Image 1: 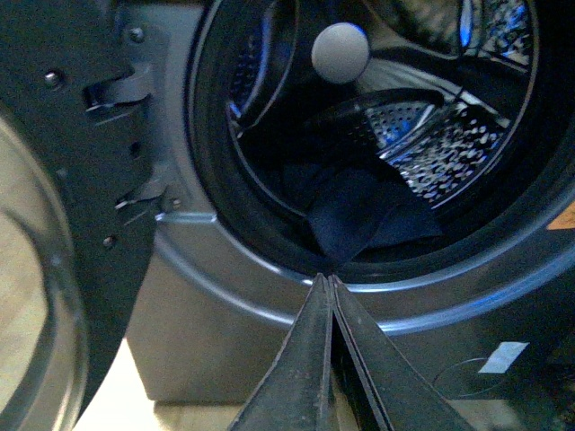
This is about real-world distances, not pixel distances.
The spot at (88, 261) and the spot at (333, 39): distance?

57.1 cm

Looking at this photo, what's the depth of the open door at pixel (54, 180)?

21.1 cm

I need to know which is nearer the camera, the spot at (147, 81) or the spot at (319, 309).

The spot at (319, 309)

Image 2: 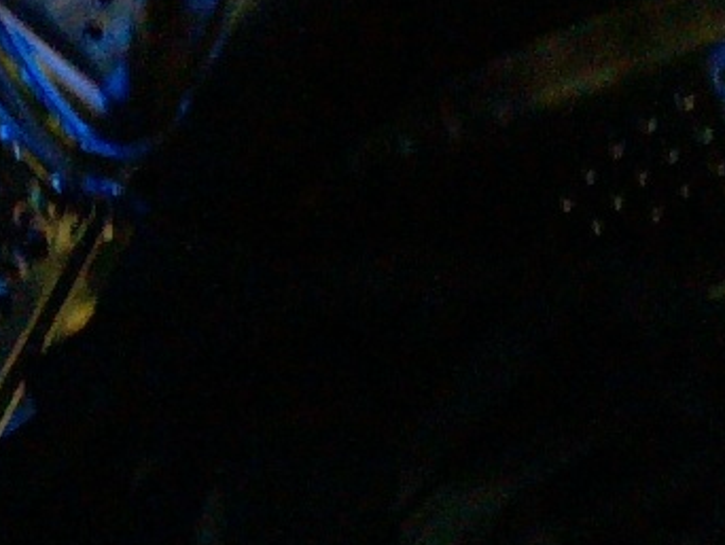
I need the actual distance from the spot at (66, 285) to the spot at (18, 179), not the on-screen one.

4.5 cm

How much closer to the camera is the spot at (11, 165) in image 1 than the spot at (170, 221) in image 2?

18.2 cm

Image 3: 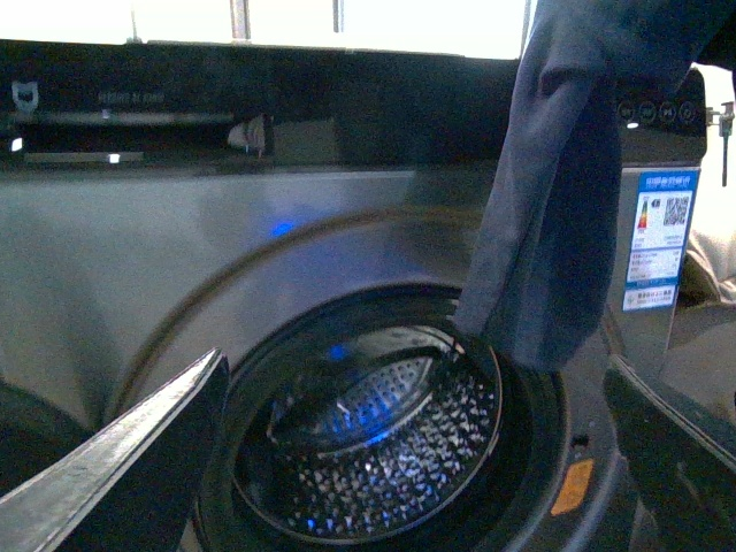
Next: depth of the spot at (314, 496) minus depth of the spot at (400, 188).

36.7 cm

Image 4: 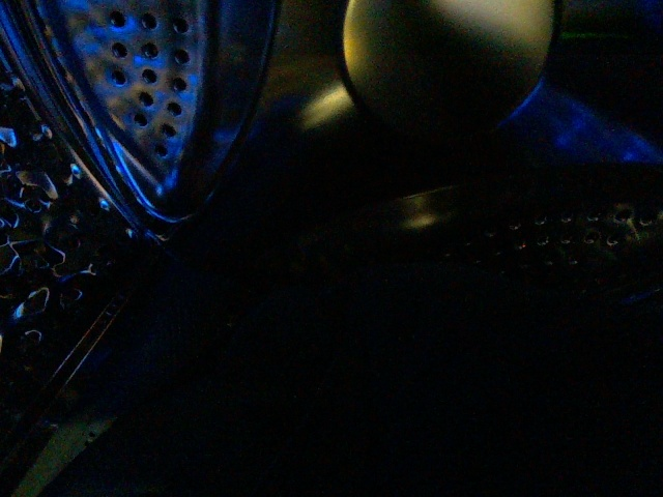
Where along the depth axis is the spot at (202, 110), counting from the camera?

25.0 cm

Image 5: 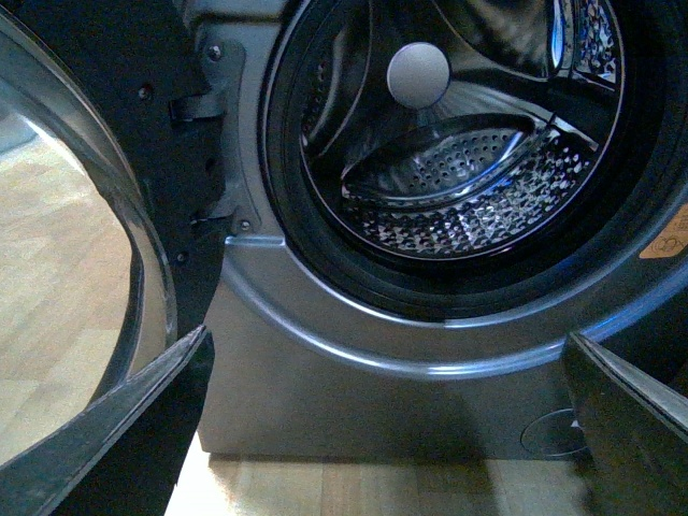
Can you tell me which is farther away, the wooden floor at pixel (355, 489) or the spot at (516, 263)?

The wooden floor at pixel (355, 489)

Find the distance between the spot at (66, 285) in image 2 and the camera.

32.4 cm

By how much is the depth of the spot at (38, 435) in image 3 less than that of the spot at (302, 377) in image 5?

22.5 cm

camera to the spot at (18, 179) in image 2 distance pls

32.7 cm

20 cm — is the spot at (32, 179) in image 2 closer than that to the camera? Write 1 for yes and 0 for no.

0

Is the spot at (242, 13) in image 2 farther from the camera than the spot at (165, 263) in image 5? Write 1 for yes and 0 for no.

1

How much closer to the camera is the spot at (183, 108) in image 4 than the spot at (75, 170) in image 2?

9.3 cm

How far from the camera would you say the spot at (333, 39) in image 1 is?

63.8 cm

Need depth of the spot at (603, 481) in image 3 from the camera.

51.0 cm

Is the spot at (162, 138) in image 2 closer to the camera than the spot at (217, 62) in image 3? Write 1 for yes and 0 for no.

0

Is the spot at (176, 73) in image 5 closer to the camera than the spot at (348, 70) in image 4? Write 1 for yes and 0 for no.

0

